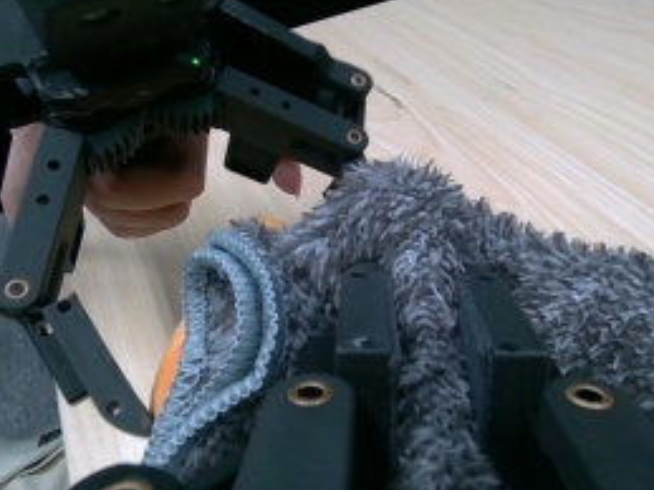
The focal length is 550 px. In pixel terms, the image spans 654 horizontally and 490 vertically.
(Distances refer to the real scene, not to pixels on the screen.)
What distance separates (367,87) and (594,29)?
0.382m

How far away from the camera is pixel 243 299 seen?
0.094m

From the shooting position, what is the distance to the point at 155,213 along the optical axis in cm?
21.0

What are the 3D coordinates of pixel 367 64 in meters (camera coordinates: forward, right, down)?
(0.476, 0.035, -0.155)

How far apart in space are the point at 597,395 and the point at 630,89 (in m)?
0.396

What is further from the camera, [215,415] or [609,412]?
[215,415]

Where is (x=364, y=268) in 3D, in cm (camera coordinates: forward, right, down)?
(9.3, 0.7, 0.4)

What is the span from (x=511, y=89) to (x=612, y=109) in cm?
7.4

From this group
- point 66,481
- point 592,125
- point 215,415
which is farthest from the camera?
point 592,125

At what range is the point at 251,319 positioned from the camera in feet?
0.302

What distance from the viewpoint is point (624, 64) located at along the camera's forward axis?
0.417m

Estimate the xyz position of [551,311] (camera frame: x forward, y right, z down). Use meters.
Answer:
(0.093, 0.039, 0.012)

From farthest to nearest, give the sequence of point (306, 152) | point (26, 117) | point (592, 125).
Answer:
1. point (592, 125)
2. point (306, 152)
3. point (26, 117)

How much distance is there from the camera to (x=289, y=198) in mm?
345

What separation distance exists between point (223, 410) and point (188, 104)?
0.381 feet

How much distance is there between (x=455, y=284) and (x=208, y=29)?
128 mm

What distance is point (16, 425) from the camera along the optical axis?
1.050 meters

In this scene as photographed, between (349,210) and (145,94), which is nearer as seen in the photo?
(349,210)

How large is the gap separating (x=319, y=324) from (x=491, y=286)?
0.029 meters

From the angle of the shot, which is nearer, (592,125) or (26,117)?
(26,117)

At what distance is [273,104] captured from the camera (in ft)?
0.579

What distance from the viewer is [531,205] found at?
0.308 meters

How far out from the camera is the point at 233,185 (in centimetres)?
36.5
